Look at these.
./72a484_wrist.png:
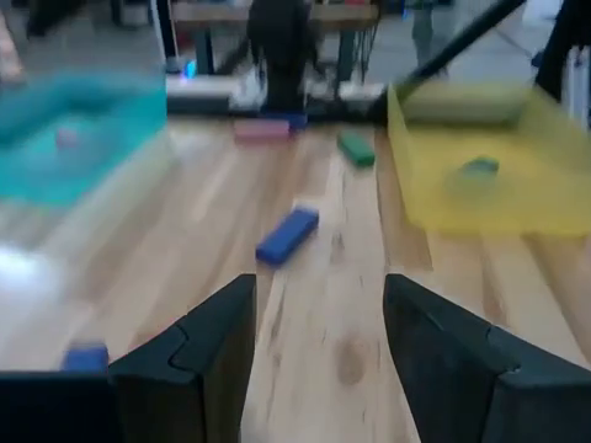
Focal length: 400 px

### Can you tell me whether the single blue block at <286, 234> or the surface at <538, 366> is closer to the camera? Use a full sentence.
Of the single blue block at <286, 234> and the surface at <538, 366>, nearest the camera position is the surface at <538, 366>.

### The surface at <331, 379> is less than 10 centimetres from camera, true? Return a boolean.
False

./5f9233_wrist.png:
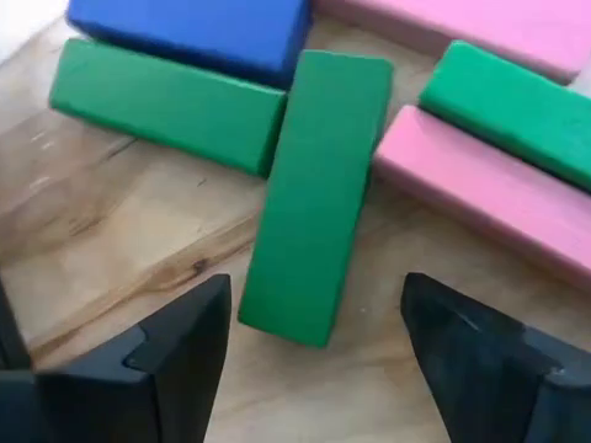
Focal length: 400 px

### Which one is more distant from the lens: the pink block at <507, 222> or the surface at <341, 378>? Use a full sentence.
Of the pink block at <507, 222> and the surface at <341, 378>, the more remote from the camera is the surface at <341, 378>.

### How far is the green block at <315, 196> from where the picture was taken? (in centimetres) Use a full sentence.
From where the picture was taken, the green block at <315, 196> is about 9.6 centimetres away.

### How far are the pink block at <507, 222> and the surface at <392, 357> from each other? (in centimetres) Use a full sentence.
A straight line from the pink block at <507, 222> to the surface at <392, 357> would be 4.8 centimetres long.

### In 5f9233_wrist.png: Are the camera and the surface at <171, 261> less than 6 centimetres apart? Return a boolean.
False

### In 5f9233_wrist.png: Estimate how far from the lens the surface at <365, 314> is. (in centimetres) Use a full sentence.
In camera coordinates, the surface at <365, 314> has a depth of 11.0 centimetres.

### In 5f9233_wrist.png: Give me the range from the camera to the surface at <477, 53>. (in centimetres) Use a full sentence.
The distance between the lens and the surface at <477, 53> is 8.2 centimetres.

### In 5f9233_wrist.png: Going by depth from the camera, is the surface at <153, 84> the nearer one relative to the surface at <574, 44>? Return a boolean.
False

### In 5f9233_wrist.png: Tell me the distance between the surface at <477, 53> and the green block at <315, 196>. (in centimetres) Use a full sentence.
From the surface at <477, 53> to the green block at <315, 196> it is 4.5 centimetres.

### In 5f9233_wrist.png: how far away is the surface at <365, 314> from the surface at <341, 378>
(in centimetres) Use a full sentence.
Taking depth into account, the surface at <341, 378> and the surface at <365, 314> are 1.9 centimetres apart.

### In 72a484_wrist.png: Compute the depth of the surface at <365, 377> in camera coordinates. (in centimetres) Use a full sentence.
The distance from the camera to the surface at <365, 377> is 25.6 centimetres.

